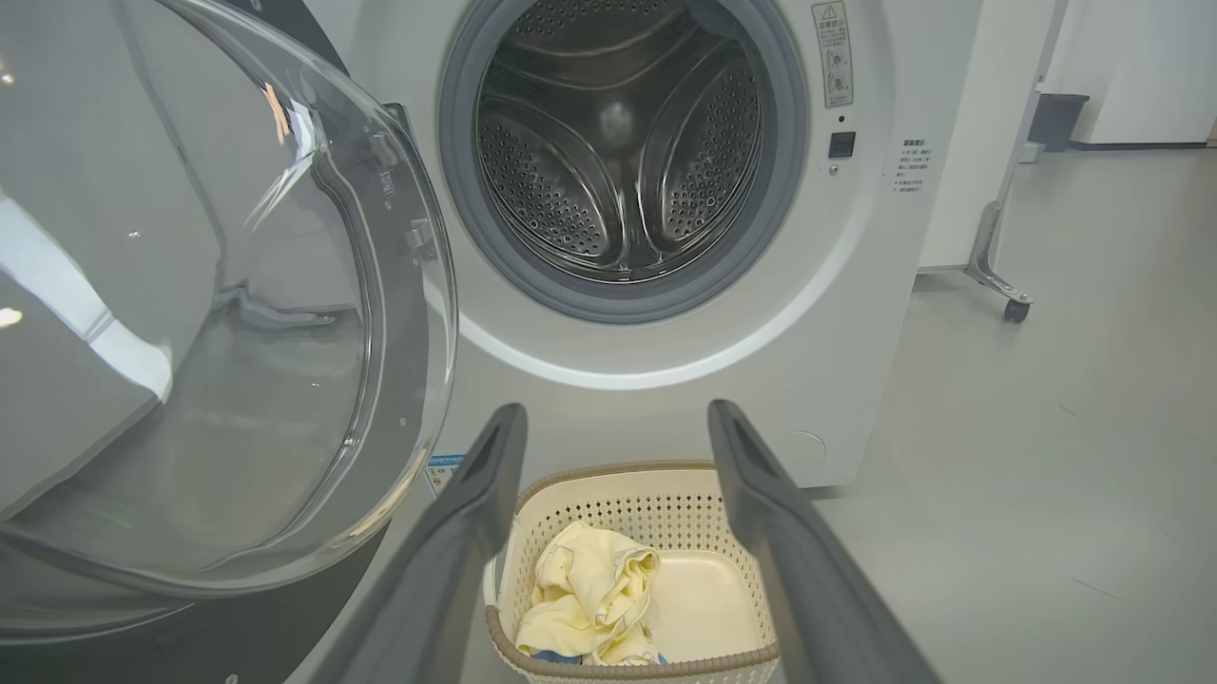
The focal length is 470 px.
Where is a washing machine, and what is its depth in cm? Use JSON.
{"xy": [682, 150], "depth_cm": 69.4}
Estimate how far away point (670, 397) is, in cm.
55.4
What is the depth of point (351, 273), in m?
0.34
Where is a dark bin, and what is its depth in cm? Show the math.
Pixel: (1058, 107)
Edge pixels: (1043, 144), (1066, 94)
Size in the image = sqrt((1066 - 1043)^2 + (144 - 94)^2) = 55 px
True size ≈ 28.4 cm
Distance = focal length * true size / size in the image = 470 * 28.4 / 55 = 242.7 cm
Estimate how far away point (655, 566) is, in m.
0.49
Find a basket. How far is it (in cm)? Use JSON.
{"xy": [652, 500], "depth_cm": 57.2}
